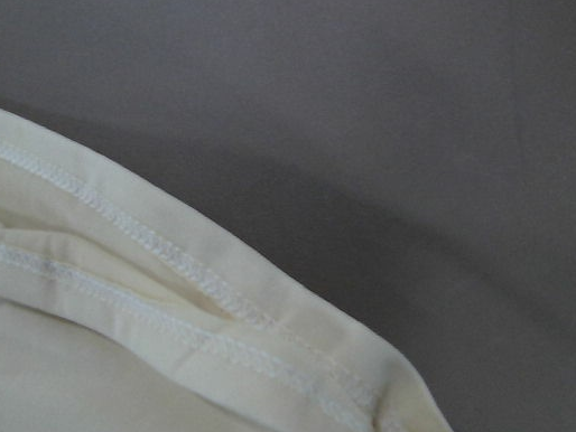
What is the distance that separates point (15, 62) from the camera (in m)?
0.210

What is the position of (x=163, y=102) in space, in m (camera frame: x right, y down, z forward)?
(-0.049, -0.045, 0.203)

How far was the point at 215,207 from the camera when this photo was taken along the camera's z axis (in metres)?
0.200

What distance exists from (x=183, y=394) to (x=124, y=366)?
0.088 feet

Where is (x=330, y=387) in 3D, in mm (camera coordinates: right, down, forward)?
(13, 52, 155)

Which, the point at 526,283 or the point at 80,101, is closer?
the point at 526,283

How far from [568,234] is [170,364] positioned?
0.148 metres

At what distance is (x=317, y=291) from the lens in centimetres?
19.6

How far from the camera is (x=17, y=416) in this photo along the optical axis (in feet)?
0.646

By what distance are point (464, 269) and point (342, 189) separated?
0.053m

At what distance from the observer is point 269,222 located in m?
0.198

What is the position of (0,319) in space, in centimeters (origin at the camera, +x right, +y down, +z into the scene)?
(-11.3, 4.1, 20.0)

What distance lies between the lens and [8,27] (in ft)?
0.688

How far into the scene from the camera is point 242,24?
0.651 feet

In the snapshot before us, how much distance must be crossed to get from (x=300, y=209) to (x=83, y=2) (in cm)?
12.0

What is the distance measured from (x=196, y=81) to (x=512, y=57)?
11.6 cm

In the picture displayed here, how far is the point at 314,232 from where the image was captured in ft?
0.643

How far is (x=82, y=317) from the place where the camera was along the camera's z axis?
7.62 inches

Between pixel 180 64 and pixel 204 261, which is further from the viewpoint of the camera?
pixel 180 64
